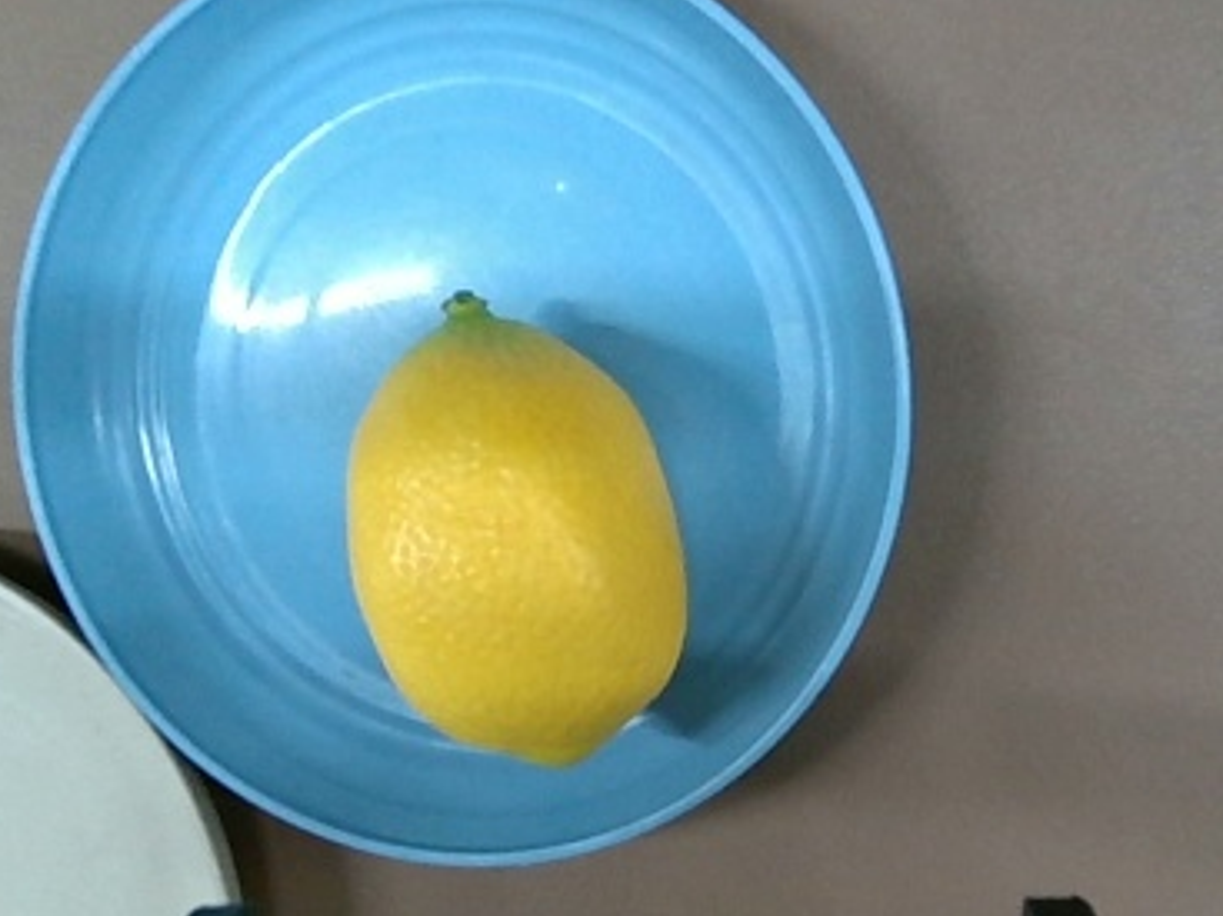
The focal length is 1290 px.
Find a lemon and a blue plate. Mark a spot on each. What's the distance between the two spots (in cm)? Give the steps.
Lemon: at (511, 527), depth ≈ 22.5 cm
Blue plate: at (414, 108), depth ≈ 28.0 cm
Difference across the image ≈ 9.3 cm
Depth difference = 28.0 - 22.5 = 5.5 cm
Distance = √(difference across the image² + depth difference²) = √(9.3² + 5.5²) = 10.8 cm
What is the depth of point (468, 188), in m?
0.28
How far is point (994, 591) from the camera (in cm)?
27.2
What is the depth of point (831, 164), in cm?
24.5
